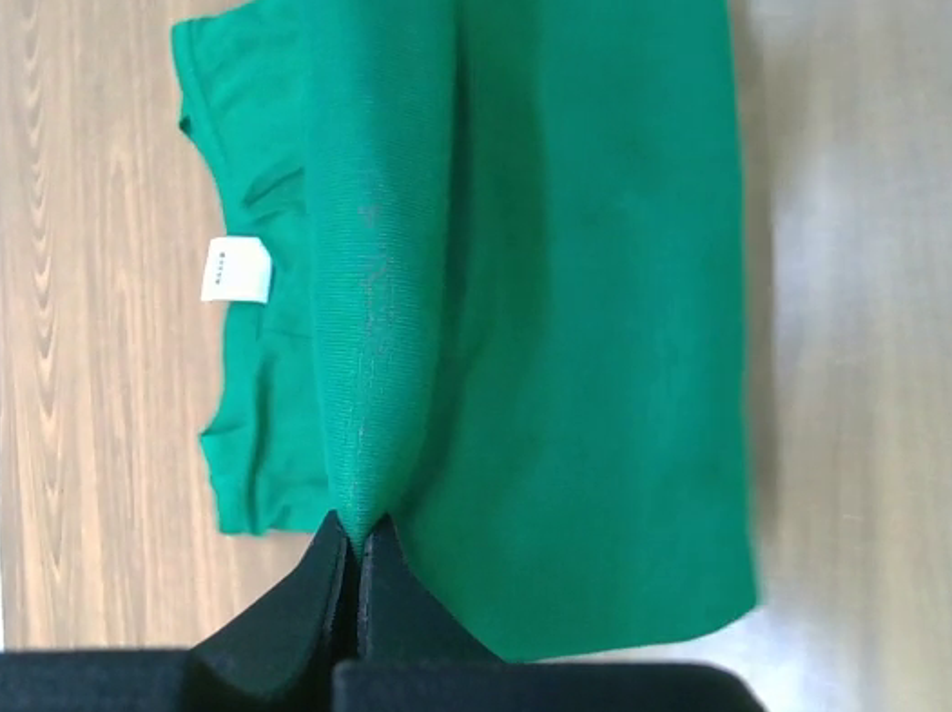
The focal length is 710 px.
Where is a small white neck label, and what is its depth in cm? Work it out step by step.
Pixel: (238, 267)
Endpoints: (235, 300), (239, 236)
Size in the image = sqrt((239 - 235)^2 + (300 - 236)^2) = 64 px
Physical size ≈ 2.9 cm
Distance from the camera = focal length * physical size / size in the image = 710 * 2.9 / 64 = 32.2 cm
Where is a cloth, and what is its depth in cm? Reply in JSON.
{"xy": [517, 232], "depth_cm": 20.1}
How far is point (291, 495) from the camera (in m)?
0.320
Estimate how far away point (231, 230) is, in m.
0.329
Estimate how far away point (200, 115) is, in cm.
33.1
